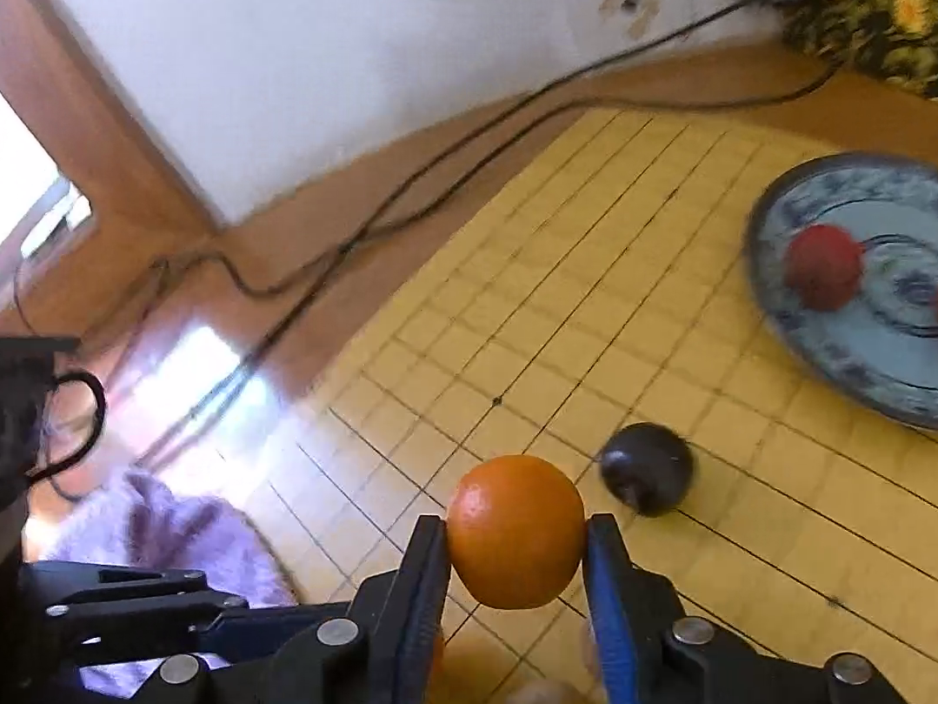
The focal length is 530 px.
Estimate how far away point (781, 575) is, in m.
0.14
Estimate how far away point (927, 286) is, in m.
0.17
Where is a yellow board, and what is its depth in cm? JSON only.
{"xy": [909, 593], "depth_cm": 12.2}
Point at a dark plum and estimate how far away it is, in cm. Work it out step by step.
Position in the image: (647, 468)
Edges: (607, 440), (687, 493)
Span in the image = sqrt((687 - 607)^2 + (493 - 440)^2) = 96 px
Real span: about 2.9 cm
Depth = focal length * real span / span in the image = 530 * 2.9 / 96 = 16.0 cm
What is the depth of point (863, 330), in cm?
16.8
